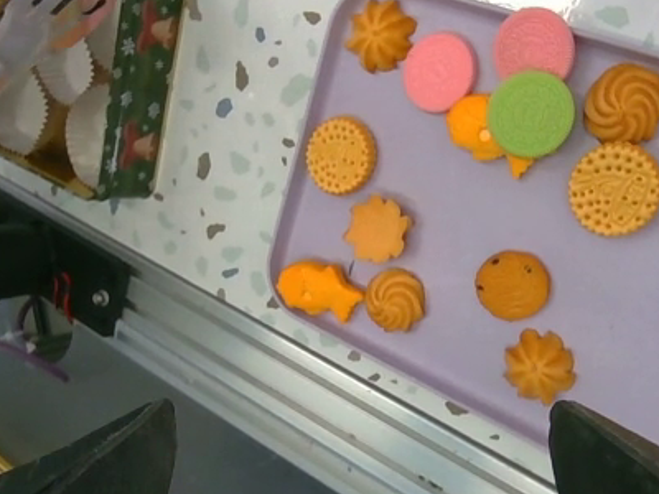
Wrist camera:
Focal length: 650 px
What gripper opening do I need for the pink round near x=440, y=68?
4.3 centimetres
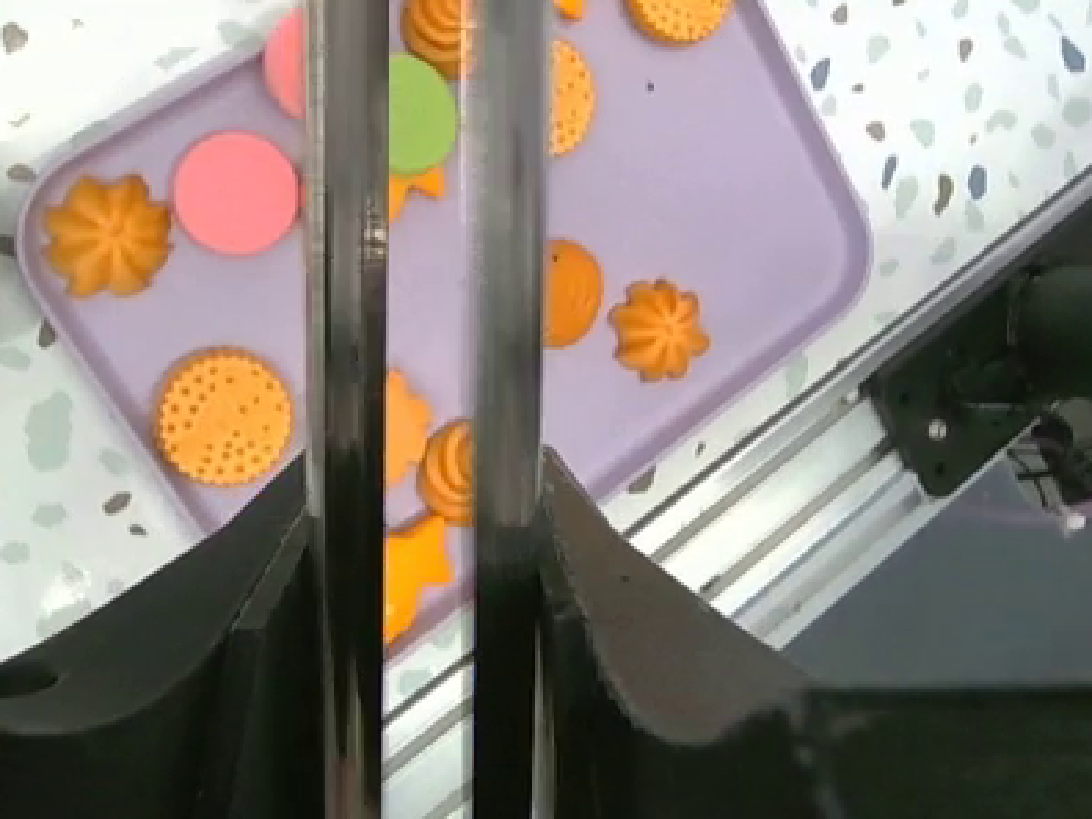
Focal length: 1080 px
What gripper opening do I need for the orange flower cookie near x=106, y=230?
3.9 centimetres
